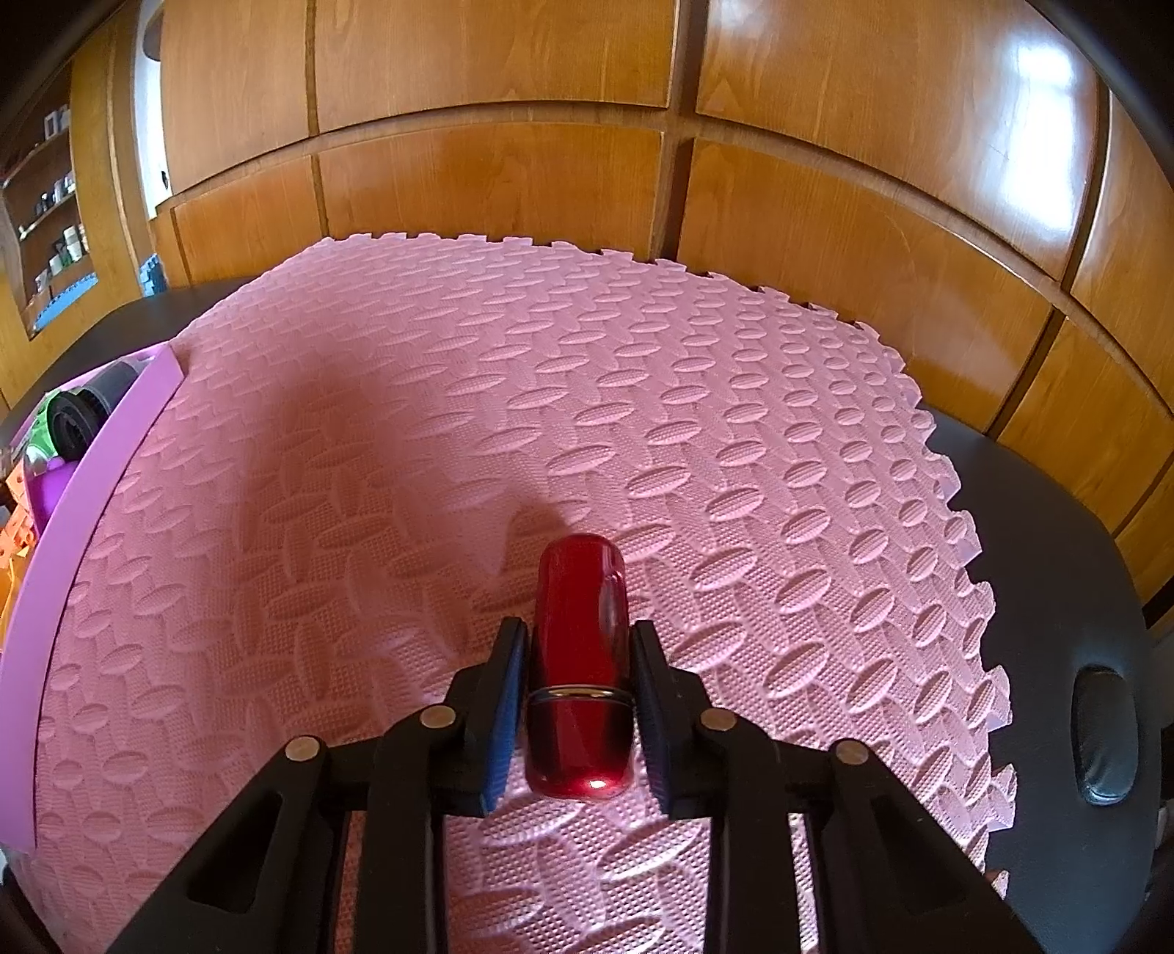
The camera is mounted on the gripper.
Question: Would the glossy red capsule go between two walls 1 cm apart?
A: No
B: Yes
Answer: A

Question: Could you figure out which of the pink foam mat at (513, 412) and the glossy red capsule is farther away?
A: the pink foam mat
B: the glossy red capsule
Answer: A

